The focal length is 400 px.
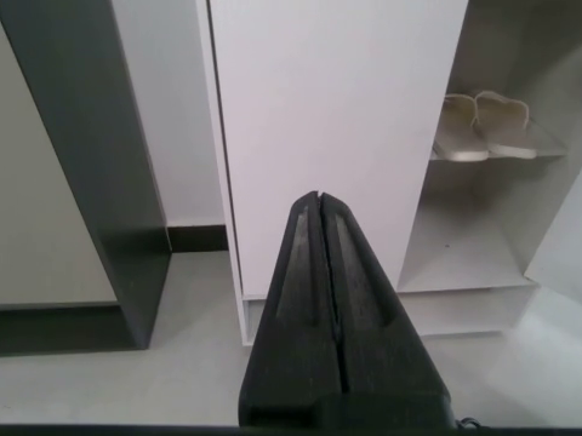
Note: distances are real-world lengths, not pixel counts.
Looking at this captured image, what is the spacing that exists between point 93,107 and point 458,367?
2.352 feet

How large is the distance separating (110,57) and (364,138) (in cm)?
41.0

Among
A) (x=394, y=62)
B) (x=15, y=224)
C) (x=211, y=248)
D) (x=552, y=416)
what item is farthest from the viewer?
(x=211, y=248)

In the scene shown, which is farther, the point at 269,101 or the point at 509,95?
the point at 509,95

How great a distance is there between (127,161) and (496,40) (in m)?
0.649

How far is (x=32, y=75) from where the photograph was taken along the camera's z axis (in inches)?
16.30

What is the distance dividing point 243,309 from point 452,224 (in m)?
0.424

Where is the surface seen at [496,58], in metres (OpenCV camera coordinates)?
(0.352, -0.274, 0.702)

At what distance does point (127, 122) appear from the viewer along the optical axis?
672 mm

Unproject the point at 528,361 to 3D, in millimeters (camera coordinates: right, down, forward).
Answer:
(420, 256, 717)

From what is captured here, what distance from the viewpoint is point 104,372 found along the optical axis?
2.280ft

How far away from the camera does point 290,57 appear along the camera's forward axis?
406 mm

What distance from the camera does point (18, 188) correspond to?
0.488 metres

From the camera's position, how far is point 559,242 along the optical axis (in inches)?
23.48

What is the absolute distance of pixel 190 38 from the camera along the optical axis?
25.58 inches

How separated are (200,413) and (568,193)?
641 mm

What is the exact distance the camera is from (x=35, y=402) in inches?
25.88

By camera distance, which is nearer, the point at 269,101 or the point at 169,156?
the point at 269,101

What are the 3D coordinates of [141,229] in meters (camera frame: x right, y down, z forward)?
(-0.269, 0.021, 0.716)

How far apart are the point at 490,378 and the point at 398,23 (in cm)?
60.5

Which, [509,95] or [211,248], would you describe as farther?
[211,248]

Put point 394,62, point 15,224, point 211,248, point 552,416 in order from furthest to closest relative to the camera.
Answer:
point 211,248 → point 552,416 → point 15,224 → point 394,62

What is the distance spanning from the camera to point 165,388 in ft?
2.218
